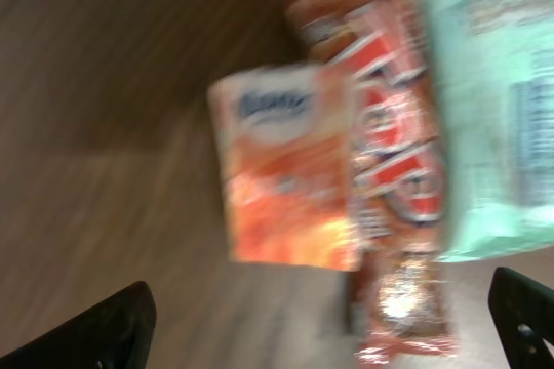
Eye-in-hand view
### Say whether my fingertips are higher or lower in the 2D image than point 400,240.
In the 2D image, the fingertips appear lower than point 400,240.

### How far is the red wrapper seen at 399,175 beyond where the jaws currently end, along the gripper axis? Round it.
Close to 6 cm.

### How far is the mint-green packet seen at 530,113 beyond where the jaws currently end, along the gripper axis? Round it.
Close to 6 cm.

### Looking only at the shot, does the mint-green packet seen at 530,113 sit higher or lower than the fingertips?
The mint-green packet seen at 530,113 is higher in the shot.

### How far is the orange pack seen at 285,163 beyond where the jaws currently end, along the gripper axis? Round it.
Close to 5 cm.

